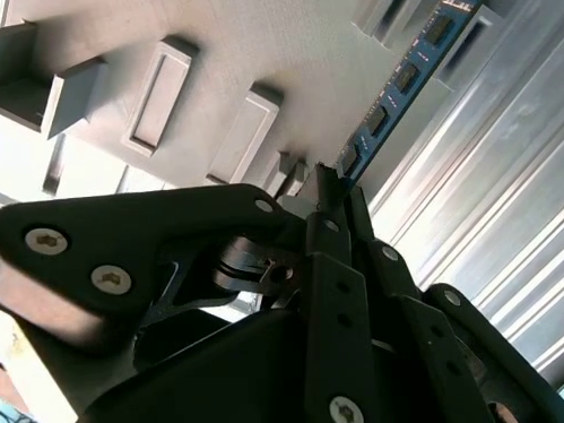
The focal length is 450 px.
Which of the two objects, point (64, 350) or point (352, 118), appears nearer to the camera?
point (64, 350)

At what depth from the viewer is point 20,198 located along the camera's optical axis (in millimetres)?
280

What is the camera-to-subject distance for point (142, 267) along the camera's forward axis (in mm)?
82

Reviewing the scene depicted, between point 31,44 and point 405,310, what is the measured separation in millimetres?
223

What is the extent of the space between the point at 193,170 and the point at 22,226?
17.7 centimetres

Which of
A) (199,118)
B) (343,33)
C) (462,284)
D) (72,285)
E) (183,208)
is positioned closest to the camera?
(72,285)

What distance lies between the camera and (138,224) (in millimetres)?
92

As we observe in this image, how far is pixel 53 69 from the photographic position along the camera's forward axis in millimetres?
233

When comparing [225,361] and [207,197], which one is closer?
[225,361]

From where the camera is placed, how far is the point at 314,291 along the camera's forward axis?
9.0cm

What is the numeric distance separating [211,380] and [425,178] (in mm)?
212

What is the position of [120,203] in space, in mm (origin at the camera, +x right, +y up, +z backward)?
(-34, 2, -95)

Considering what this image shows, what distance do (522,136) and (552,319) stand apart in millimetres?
143

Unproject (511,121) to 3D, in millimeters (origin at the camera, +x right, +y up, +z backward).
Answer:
(123, 48, -235)

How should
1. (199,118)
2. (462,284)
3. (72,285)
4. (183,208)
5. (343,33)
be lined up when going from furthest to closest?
(462,284) > (199,118) > (343,33) > (183,208) > (72,285)

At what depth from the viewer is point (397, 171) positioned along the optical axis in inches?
9.96

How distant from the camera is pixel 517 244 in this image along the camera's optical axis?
0.272 metres

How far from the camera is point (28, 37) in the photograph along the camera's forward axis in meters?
0.222

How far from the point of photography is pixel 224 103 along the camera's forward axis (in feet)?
0.769

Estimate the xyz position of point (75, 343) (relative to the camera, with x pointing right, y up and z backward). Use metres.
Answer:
(-0.034, -0.021, -0.073)

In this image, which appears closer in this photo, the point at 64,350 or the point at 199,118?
the point at 64,350

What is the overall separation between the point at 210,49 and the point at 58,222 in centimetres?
16.1
